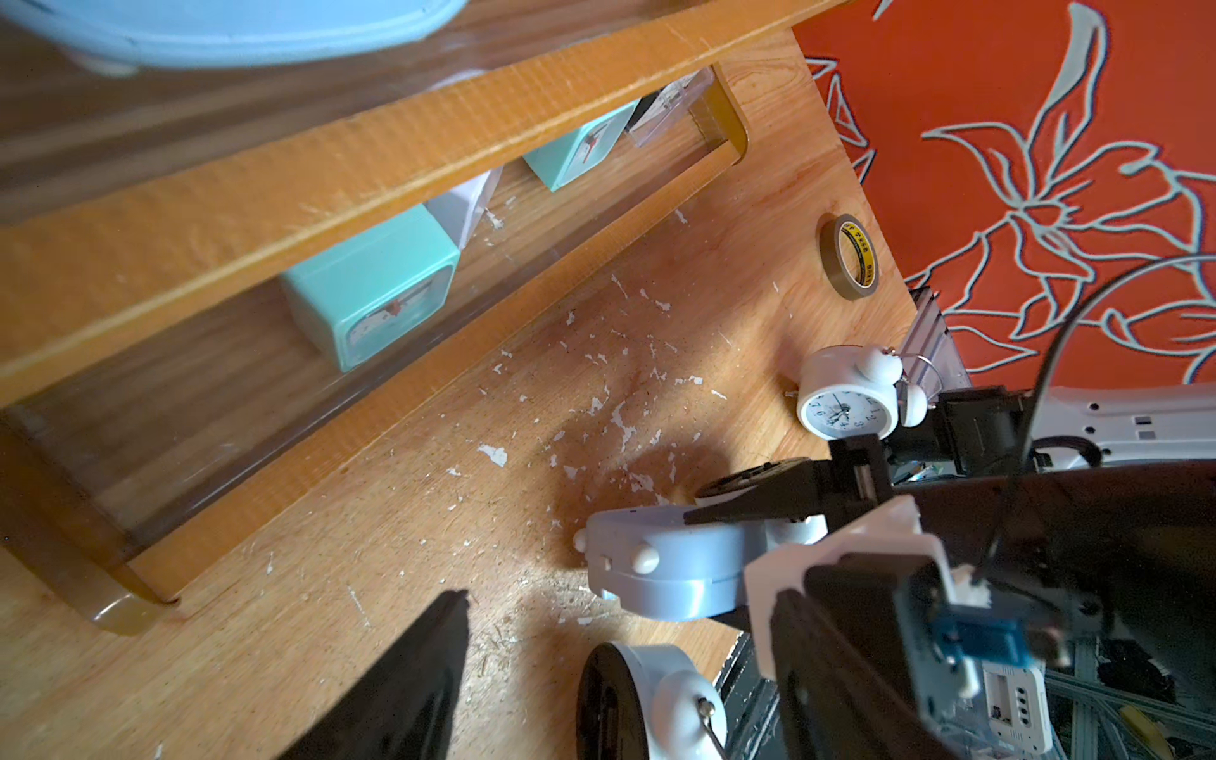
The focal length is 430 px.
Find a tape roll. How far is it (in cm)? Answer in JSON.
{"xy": [848, 258], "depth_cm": 54.2}
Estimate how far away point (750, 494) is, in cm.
22.8
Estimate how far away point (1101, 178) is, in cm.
51.5
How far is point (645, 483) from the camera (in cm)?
31.2
